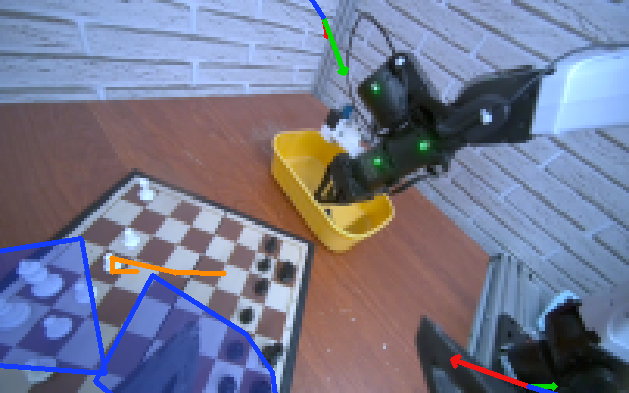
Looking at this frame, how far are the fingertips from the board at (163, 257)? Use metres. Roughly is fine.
0.25 metres

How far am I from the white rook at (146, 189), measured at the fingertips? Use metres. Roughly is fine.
0.31 metres

